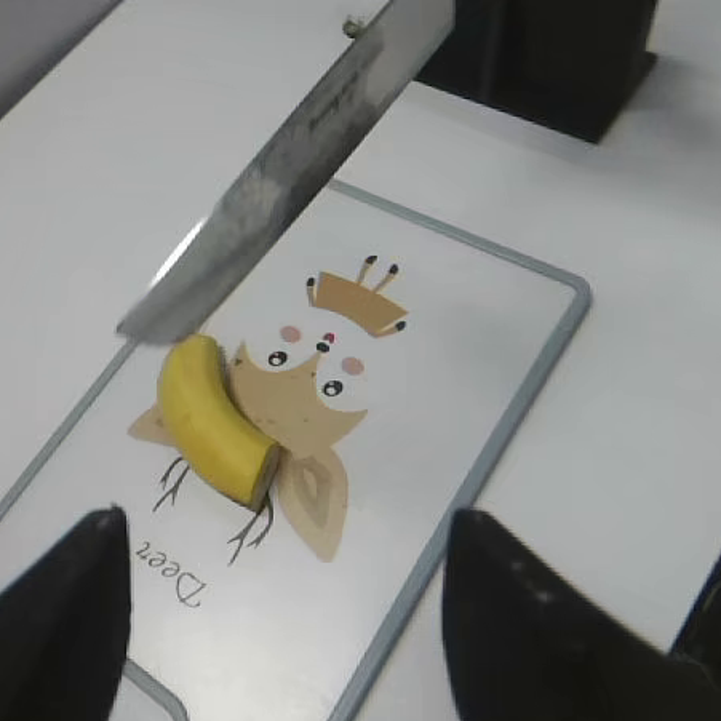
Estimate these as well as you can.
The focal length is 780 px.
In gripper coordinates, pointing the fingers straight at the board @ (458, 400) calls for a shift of 9cm to the right and 9cm down.
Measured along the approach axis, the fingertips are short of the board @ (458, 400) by 27cm.
